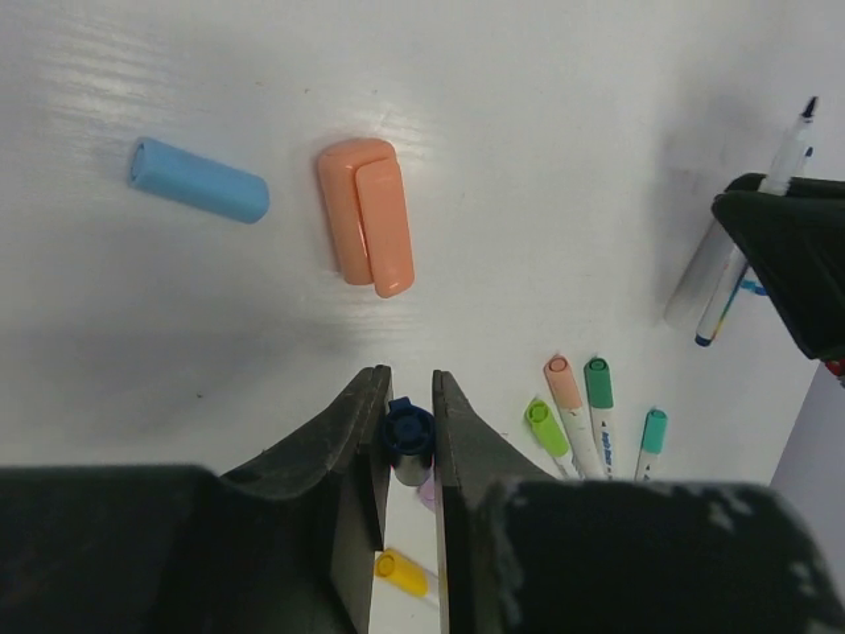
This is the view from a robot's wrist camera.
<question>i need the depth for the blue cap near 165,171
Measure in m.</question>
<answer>0.12 m</answer>
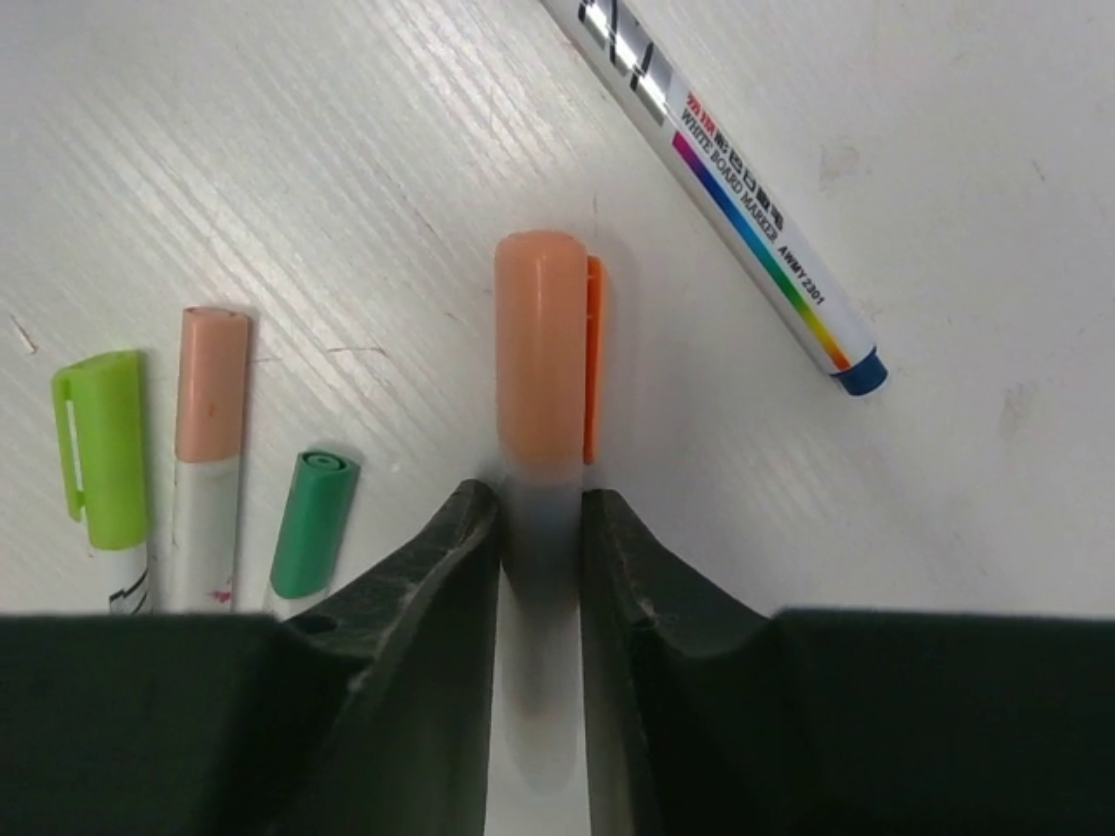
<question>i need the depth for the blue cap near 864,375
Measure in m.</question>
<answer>0.14 m</answer>
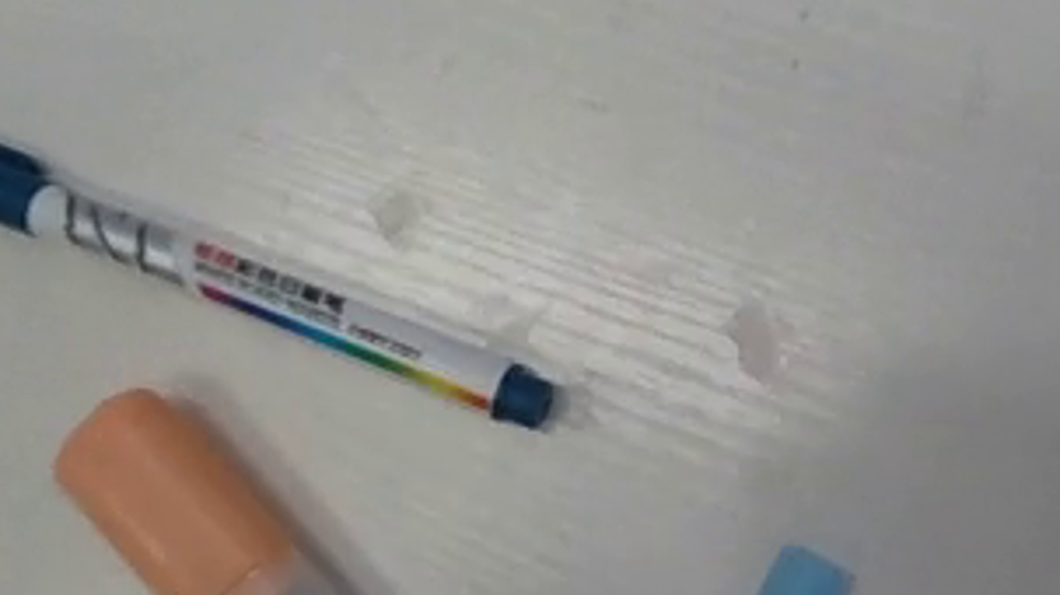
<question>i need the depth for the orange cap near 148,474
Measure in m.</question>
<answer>0.23 m</answer>
